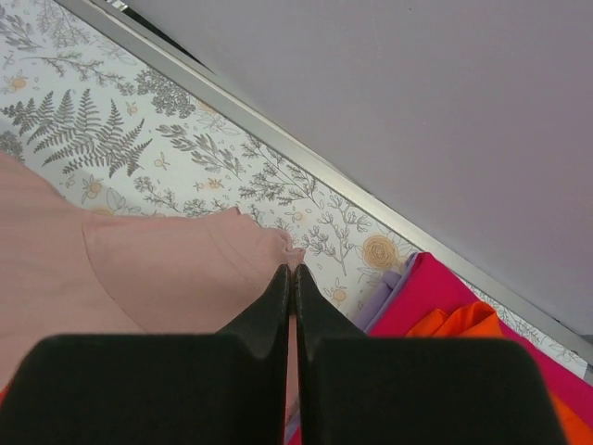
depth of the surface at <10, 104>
385 mm
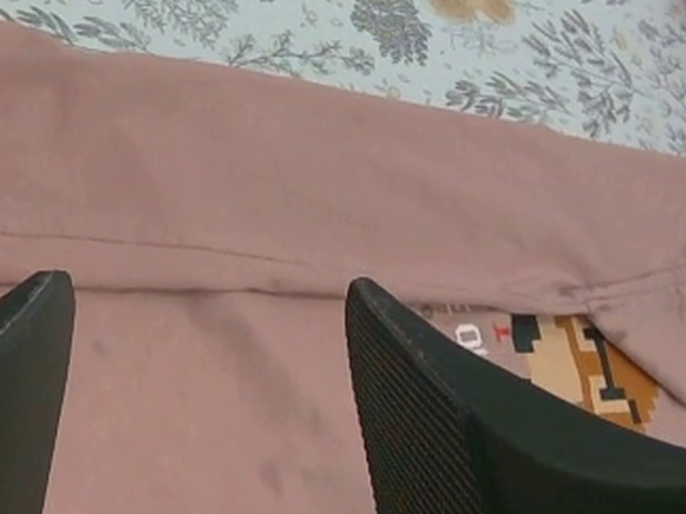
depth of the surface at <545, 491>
63 mm
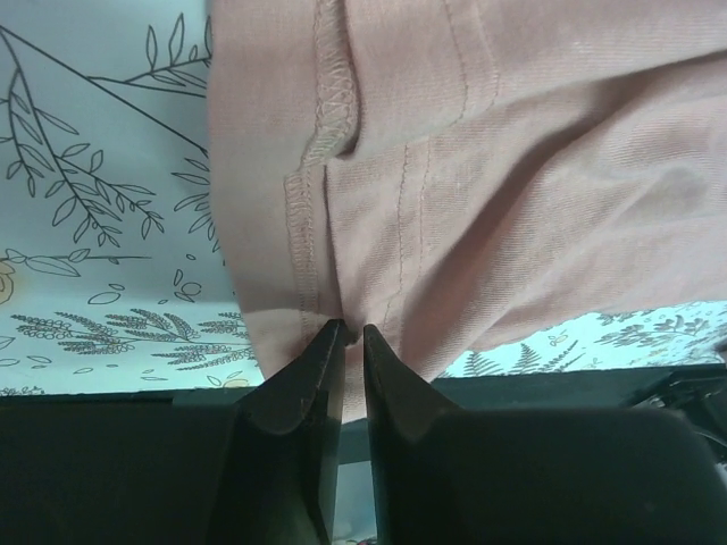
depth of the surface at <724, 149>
122 mm
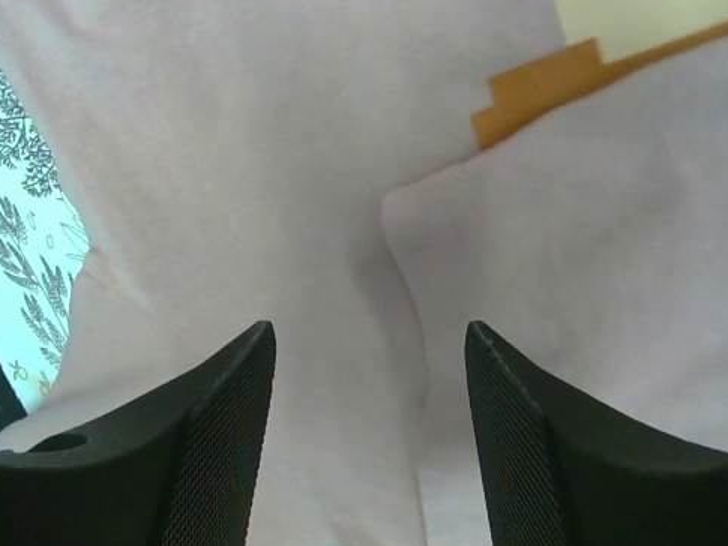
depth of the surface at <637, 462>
64 mm
